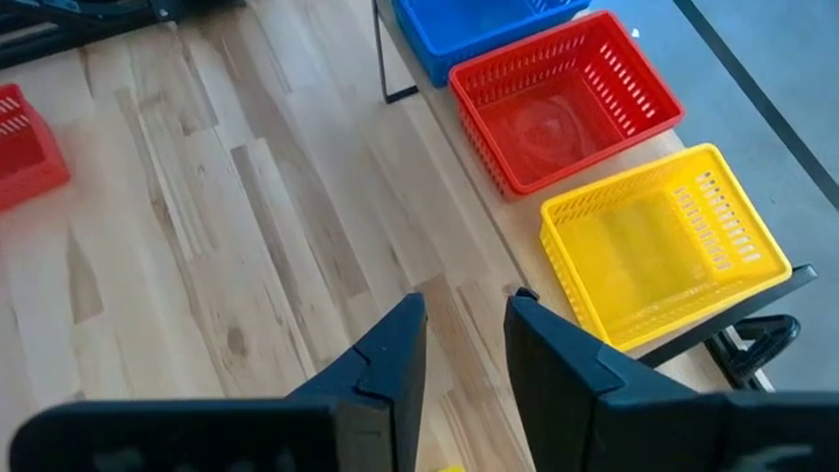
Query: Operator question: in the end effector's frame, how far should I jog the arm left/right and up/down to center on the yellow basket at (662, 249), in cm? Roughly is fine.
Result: right: 19, down: 8
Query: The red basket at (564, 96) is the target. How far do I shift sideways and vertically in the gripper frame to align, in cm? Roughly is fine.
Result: right: 12, up: 4
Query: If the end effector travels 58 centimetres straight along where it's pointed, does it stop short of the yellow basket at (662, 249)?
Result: no
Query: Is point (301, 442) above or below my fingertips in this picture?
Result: below
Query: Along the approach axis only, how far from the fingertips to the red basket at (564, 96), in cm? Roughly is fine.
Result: 32
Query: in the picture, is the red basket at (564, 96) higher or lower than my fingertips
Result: higher
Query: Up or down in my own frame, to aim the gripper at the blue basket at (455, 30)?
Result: up
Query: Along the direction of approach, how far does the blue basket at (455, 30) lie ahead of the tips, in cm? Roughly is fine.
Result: 36
